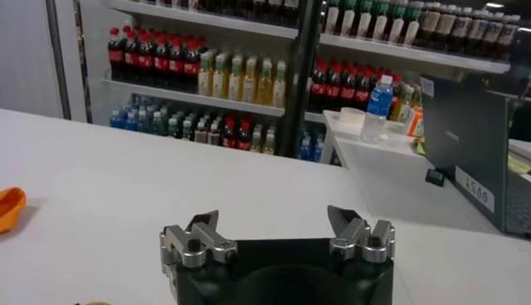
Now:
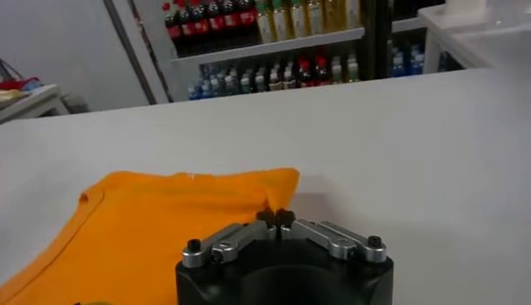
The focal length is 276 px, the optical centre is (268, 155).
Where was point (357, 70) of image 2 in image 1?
[273, 140]
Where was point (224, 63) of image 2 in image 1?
[157, 99]
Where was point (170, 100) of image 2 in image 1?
[89, 117]
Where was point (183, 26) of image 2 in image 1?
[126, 54]
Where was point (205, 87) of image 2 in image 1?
[131, 115]
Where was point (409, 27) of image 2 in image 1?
[315, 120]
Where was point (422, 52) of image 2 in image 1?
[323, 142]
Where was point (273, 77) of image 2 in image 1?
[200, 125]
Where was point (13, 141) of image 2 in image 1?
out of view
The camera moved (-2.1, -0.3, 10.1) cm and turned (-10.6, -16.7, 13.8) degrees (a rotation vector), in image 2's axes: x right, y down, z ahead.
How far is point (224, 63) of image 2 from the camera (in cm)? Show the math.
Match in image 1: (157, 99)
Lens distortion: small
Without the rotation = (157, 99) rotated by (10.6, 16.7, -13.8) degrees = (224, 68)
Shift in y = 68 - 63 = 5 px, too small to triangulate
Estimated depth ~ 153.6 cm
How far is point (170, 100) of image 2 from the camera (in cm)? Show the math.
Match in image 1: (89, 117)
Lens distortion: small
Without the rotation = (89, 117) rotated by (10.6, 16.7, -13.8) degrees = (175, 103)
Shift in x = 175 - 170 = 5 px, too small to triangulate
Estimated depth ~ 134.1 cm
